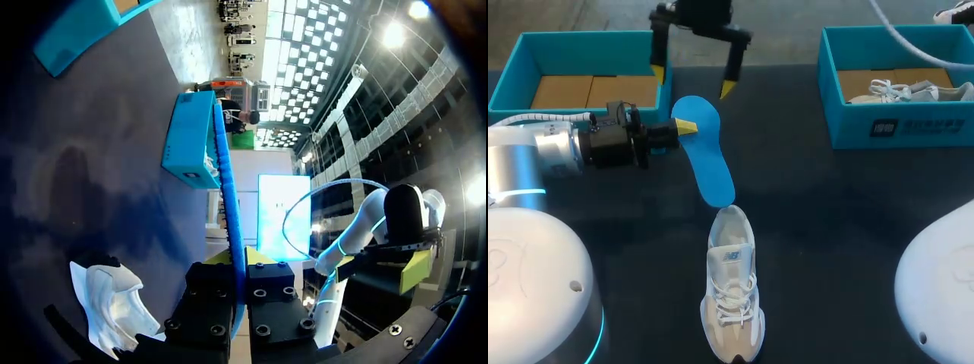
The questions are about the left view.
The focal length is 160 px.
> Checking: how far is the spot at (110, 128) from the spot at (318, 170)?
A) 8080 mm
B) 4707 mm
A
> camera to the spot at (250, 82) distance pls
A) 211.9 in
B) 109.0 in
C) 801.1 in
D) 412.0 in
B
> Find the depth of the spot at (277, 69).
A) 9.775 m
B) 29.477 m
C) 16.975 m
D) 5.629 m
D
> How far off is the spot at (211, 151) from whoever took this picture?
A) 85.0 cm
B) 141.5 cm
A
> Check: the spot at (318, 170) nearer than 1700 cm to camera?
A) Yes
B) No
A
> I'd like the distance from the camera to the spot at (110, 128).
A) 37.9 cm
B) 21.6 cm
B
